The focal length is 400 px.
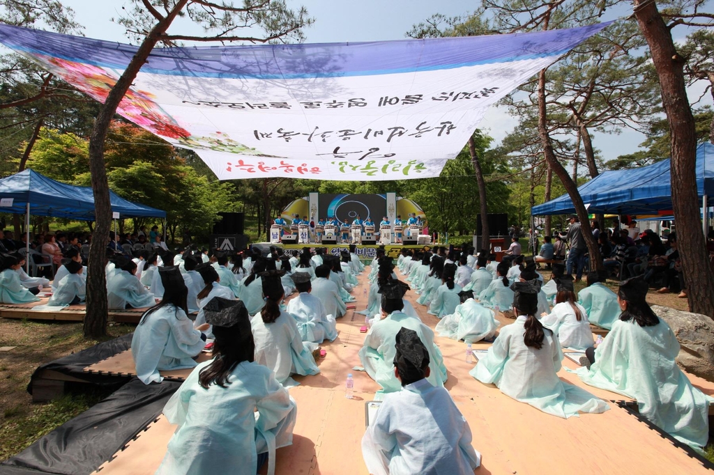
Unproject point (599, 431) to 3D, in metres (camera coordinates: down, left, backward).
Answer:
(1.33, -1.66, -2.76)

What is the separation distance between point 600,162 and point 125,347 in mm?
26394

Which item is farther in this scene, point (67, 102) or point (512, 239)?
point (512, 239)

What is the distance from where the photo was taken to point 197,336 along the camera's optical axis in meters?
3.90

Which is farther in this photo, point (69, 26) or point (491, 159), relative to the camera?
point (491, 159)

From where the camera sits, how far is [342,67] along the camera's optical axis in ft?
15.1

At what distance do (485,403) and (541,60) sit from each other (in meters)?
3.79

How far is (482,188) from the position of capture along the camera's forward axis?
12.8 metres

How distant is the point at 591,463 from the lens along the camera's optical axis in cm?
241

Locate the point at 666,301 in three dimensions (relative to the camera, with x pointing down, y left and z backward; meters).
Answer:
(1.21, -5.86, -7.64)

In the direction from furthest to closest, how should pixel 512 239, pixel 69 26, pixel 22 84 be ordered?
1. pixel 512 239
2. pixel 22 84
3. pixel 69 26

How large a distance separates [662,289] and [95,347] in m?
10.1

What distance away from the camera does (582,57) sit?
40.2 feet

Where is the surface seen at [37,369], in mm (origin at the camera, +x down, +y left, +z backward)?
(1151, 2785, -3512)

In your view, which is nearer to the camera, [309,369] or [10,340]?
[309,369]

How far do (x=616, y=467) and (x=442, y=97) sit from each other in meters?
4.14

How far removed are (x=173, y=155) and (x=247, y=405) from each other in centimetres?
2010

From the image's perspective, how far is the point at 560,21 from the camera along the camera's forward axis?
743 cm

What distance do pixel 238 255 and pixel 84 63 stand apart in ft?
14.4

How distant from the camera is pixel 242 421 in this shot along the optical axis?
77.1 inches

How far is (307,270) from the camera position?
675 cm

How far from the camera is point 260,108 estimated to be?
5387 millimetres

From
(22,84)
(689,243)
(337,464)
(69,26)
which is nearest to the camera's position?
(337,464)
